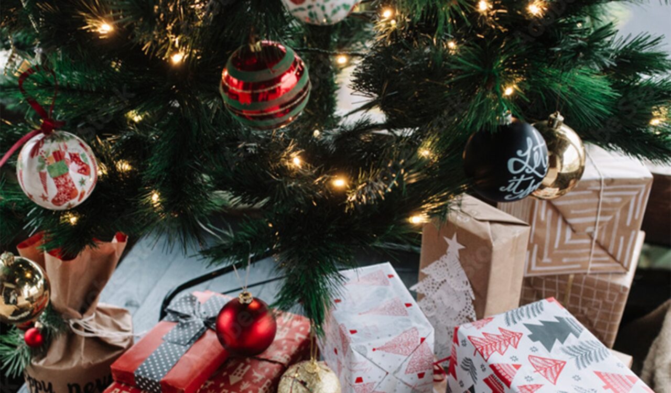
[request] Based on this photo, what's the distance between the red gift box located at (186,363) and the wrapped gift box located at (536,356) in cm?
[reply] roughly 40.2 centimeters
[request] which of the wrapped gift box located at (536,356) and the red and green striped bauble located at (265,85) does the camera see from farther away
[reply] the wrapped gift box
[request] Any idea how wide the red and green striped bauble located at (265,85) is in cm?
[reply] roughly 7.8 centimeters
[request] What's the distance to the red gift box located at (186,363) from the camera position in cm?
[reply] roughly 104.9 centimeters
